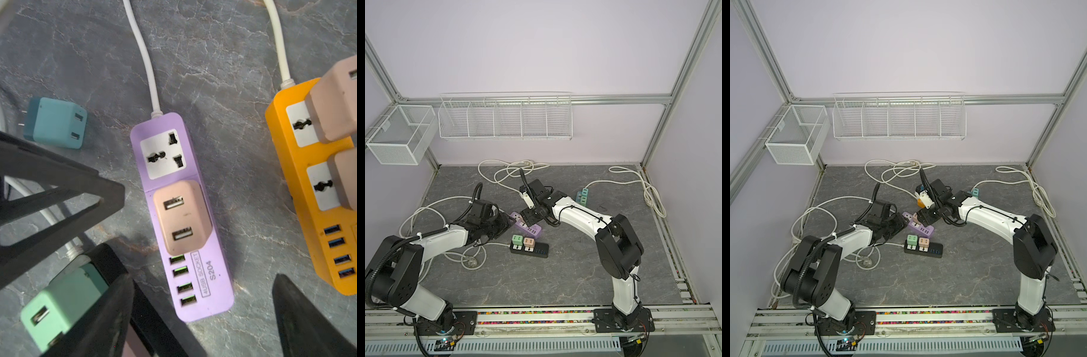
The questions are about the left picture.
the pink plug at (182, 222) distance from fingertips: 0.04 m
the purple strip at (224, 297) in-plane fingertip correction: right 0.02 m, then down 0.07 m
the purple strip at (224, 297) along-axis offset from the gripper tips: 0.04 m
